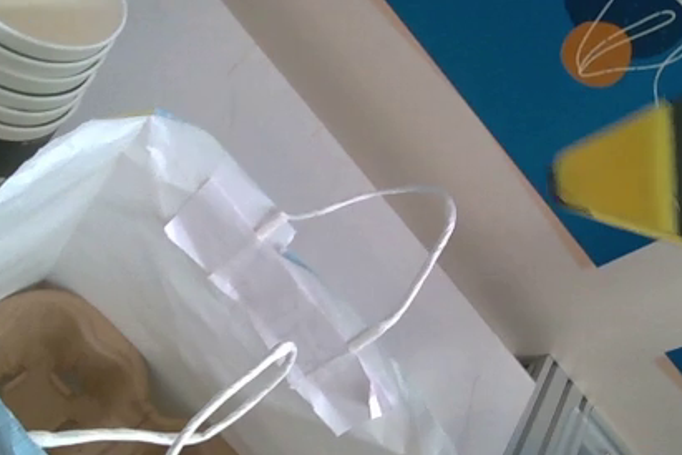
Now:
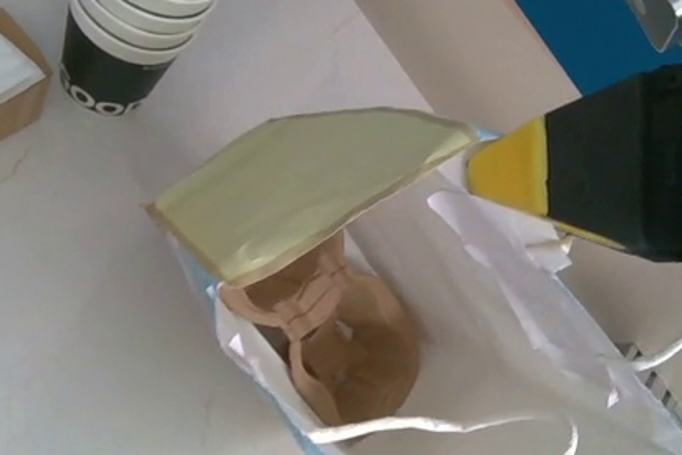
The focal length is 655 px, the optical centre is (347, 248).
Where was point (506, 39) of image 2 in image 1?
[405, 69]
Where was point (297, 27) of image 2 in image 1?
[192, 69]
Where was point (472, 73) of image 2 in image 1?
[374, 103]
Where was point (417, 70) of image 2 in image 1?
[320, 100]
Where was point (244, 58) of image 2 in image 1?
[137, 108]
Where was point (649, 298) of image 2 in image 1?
[560, 311]
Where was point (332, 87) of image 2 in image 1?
[233, 129]
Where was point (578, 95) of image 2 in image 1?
[478, 122]
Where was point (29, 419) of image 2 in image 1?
out of view
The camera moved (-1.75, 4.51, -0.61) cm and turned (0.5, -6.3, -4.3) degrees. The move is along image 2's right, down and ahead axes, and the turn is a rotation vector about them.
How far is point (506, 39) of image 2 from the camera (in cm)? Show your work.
Match in image 1: (405, 69)
Lens distortion: small
With the camera's turn undone = (405, 69) rotated by (-0.5, 6.3, 4.3) degrees = (492, 80)
Disparity in y = 80 − 39 = 41 px
Pixels from centre = 80 − 248 = -168 px
Depth = (focal length × move down − pixels from centre × move ahead) / disparity = (655 × 4.51 − (-168) × (-0.61)) / 41 = (2954.05 − 102.48) / 41 = 2851.57 / 41 = 69.6 cm
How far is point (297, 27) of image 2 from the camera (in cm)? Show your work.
Match in image 1: (192, 69)
Lens distortion: small
With the camera's turn undone = (192, 69) rotated by (-0.5, 6.3, 4.3) degrees = (280, 70)
Disparity in y = 70 − 27 = 43 px
Pixels from centre = 70 − 248 = -178 px
Depth = (focal length × move down − pixels from centre × move ahead) / disparity = (655 × 4.51 − (-178) × (-0.61)) / 43 = (2954.05 − 108.58) / 43 = 2845.47 / 43 = 66.2 cm
